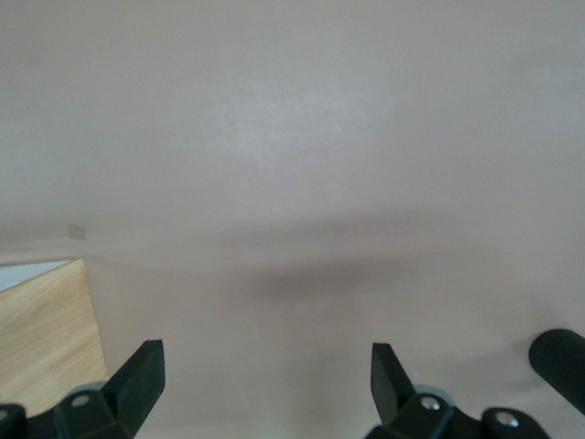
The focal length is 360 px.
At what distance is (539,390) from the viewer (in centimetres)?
60.3

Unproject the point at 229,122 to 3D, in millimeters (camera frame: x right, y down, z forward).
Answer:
(-99, -151, 540)

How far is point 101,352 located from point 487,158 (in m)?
0.710

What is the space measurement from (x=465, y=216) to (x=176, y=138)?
0.468 metres

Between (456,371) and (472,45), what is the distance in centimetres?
52.4

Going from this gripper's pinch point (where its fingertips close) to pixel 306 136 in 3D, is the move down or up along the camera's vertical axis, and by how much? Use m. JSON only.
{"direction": "up", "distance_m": 0.188}

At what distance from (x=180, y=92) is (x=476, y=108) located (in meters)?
0.449

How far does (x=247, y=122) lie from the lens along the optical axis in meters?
0.539

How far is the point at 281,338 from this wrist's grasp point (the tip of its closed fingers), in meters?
0.453

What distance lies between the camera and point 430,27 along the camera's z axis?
0.514m

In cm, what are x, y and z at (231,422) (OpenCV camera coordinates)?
(-11.2, 35.7, 62.2)

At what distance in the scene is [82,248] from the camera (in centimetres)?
57.5

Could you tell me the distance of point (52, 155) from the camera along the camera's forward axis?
55.2cm

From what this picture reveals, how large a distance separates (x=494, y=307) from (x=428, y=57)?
0.412 metres

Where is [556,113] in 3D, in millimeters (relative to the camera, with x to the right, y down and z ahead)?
(396, -162, 530)

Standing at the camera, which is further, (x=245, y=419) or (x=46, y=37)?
(x=245, y=419)

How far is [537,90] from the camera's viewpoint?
1.723 feet

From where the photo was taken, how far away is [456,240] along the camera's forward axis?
0.563m

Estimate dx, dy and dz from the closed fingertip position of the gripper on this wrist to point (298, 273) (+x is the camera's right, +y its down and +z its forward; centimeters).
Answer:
(1.7, 2.6, 41.2)

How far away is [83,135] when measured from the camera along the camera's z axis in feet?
1.792

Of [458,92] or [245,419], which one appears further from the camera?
[245,419]

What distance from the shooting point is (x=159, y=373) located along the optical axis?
156 millimetres

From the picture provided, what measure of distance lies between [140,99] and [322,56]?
283mm

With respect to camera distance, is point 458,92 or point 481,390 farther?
point 481,390

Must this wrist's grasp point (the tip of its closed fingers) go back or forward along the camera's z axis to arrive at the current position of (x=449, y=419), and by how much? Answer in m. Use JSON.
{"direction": "back", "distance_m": 0.064}
